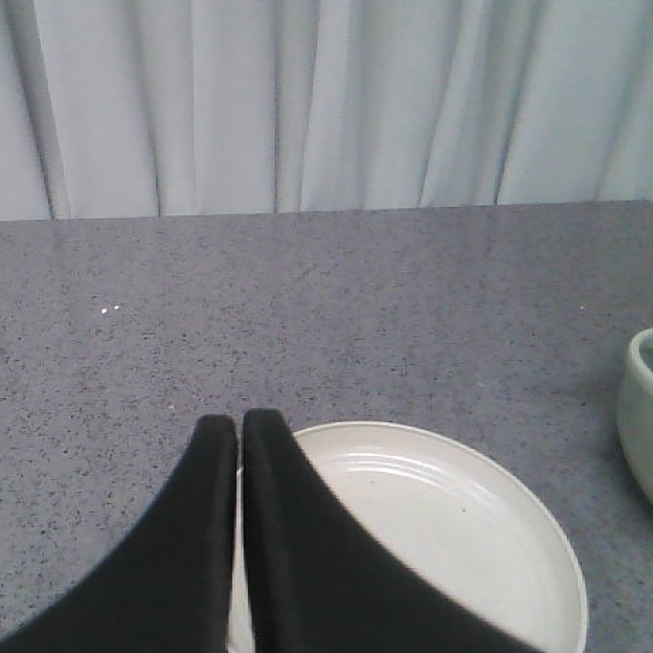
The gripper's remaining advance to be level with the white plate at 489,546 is 8 in.
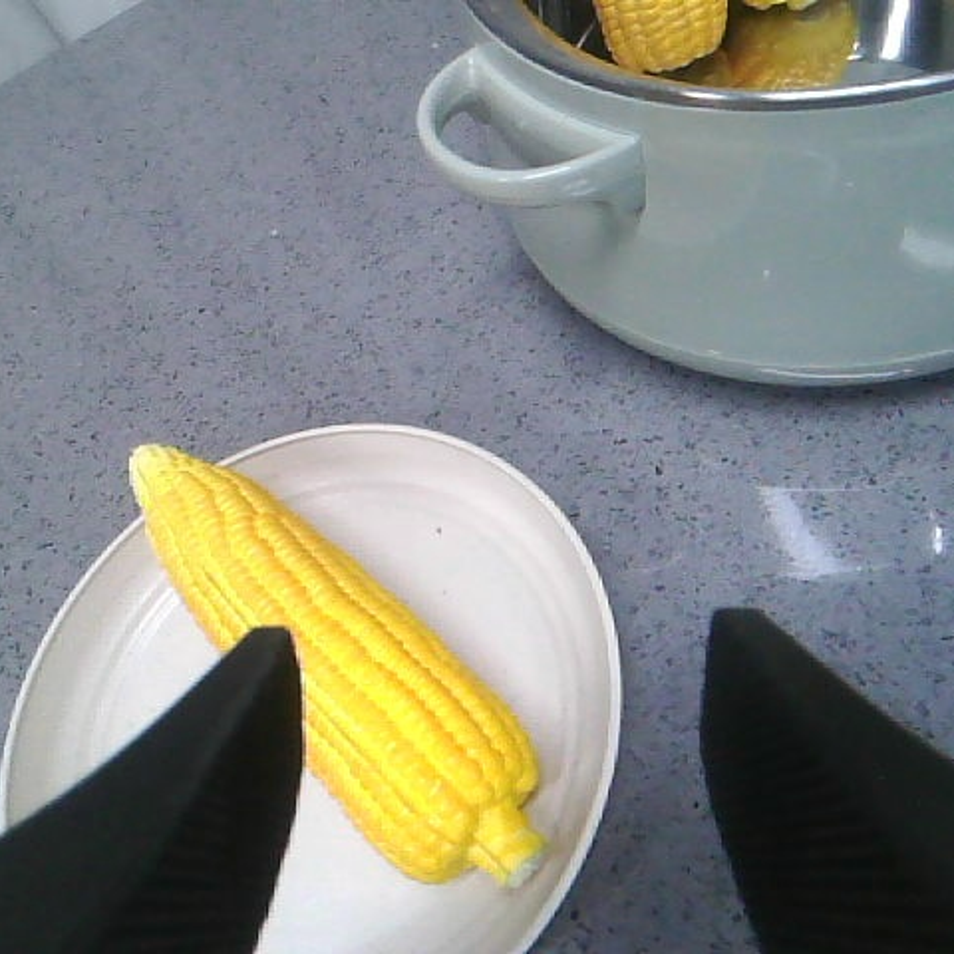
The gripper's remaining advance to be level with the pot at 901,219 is 6 in.
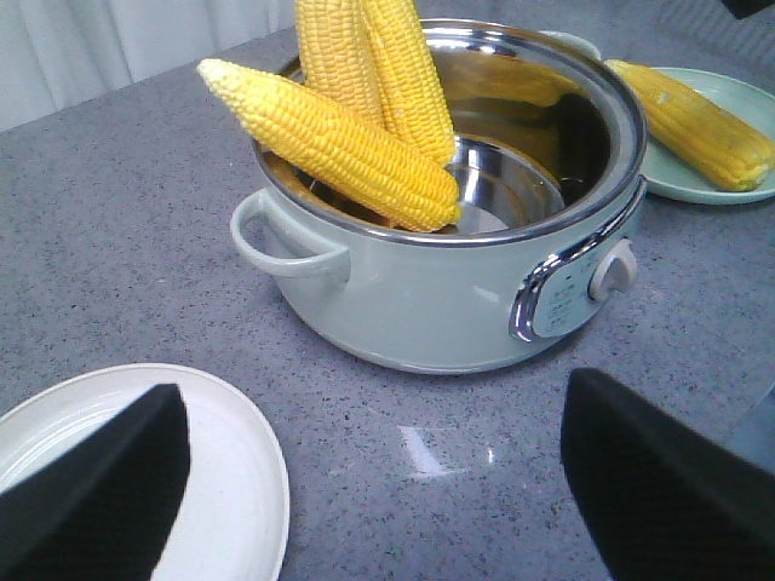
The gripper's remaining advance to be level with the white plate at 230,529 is 6 in.
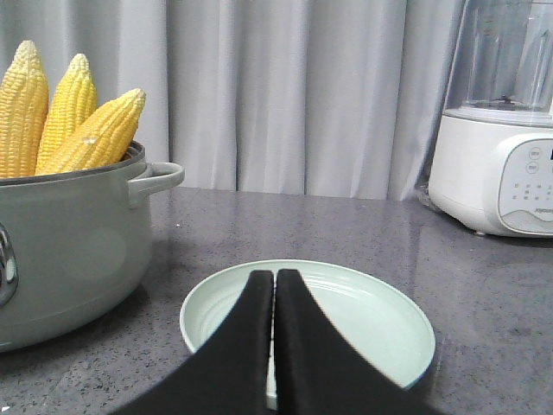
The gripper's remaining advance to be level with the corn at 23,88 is 13 in.
